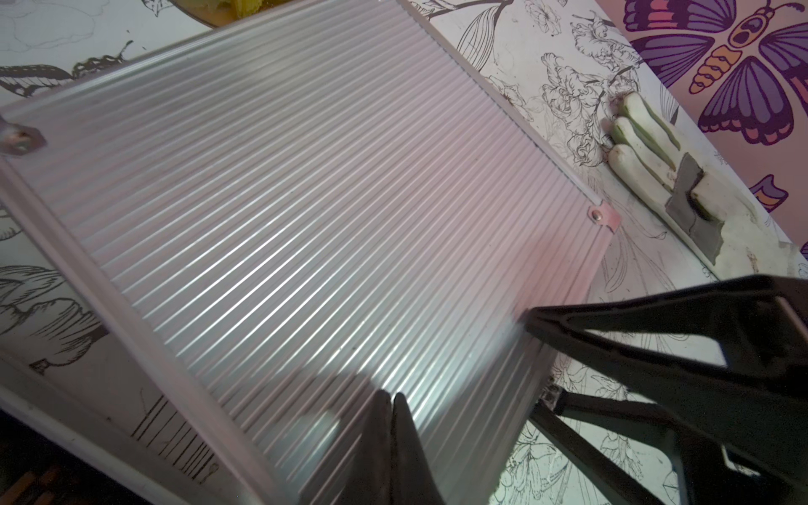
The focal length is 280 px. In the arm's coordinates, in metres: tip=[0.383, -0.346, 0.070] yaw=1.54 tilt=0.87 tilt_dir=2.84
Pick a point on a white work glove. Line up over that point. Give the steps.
White work glove: at (703, 205)
Where the gripper would land: (392, 407)
Offset right in the picture ≈ 0.382 m
Offset up in the picture ≈ 0.166 m
Picture right, in the arm's axes = (cos(yaw), sin(yaw)) = (cos(1.54), sin(1.54)) = (0.031, 1.000)
Picture up, in the arm's axes = (-sin(yaw), cos(yaw)) = (-1.000, 0.031)
Move = offset right · picture right + offset up · picture up = 0.382 · (0.031, 1.000) + 0.166 · (-1.000, 0.031) = (-0.154, 0.387) m
Goal = tip + move = (0.383, -0.346) + (-0.154, 0.387) = (0.229, 0.041) m
Length of the move = √((-0.154)² + 0.387²) = 0.417 m
Lined up before the move (within 0.02 m)? 0.417 ≥ 0.02, so no
